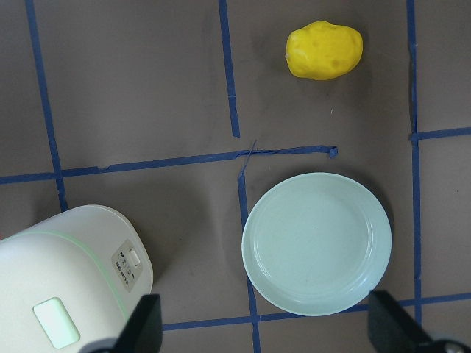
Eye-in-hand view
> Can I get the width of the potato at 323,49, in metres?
0.090 m
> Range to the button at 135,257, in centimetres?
40.3 cm
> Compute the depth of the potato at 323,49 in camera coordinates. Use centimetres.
38.5 cm
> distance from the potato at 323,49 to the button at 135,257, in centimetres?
32.5 cm
